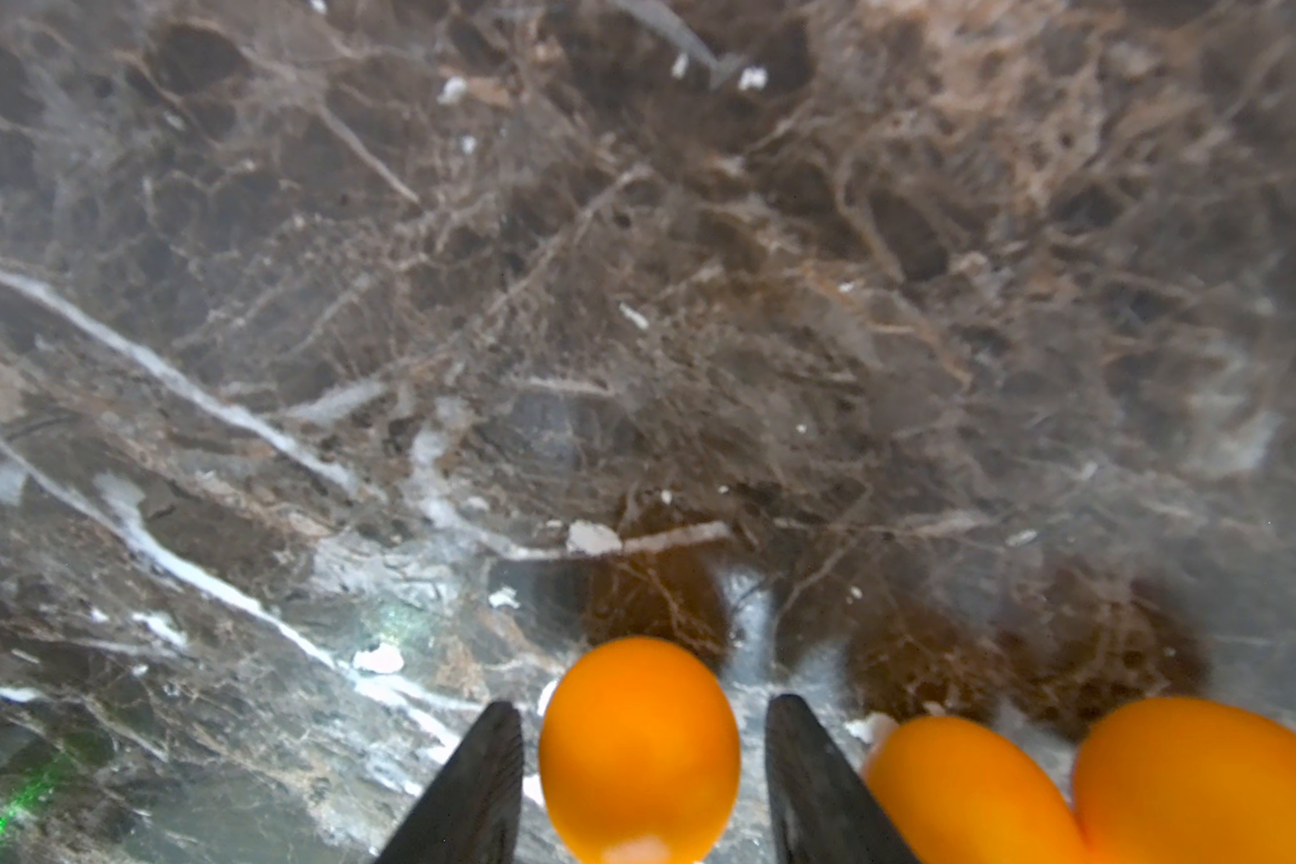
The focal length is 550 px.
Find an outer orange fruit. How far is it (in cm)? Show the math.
Location: (638, 747)
Edges: (539, 761), (739, 761)
Span in pixels = 739 - 539 = 200 px
Actual span: about 3.1 cm
Depth = focal length * actual span / span in pixels = 550 * 3.1 / 200 = 8.5 cm
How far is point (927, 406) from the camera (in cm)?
8.0
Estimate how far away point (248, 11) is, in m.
0.075
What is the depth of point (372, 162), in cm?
8.0
